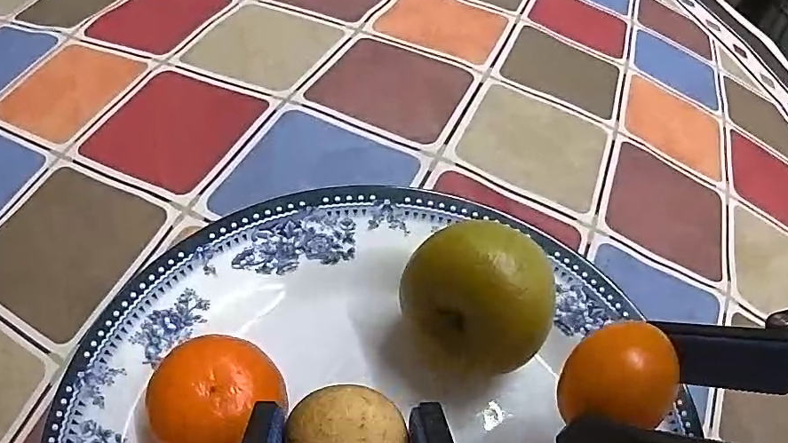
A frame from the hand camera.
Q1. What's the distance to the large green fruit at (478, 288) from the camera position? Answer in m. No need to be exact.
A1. 0.15 metres.

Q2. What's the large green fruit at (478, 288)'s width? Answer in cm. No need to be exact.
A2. 5 centimetres.

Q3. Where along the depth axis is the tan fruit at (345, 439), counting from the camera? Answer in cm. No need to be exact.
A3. 11 centimetres.

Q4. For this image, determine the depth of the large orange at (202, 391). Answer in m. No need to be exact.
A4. 0.14 metres.

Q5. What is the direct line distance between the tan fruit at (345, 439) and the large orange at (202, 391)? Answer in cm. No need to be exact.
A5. 5 centimetres.

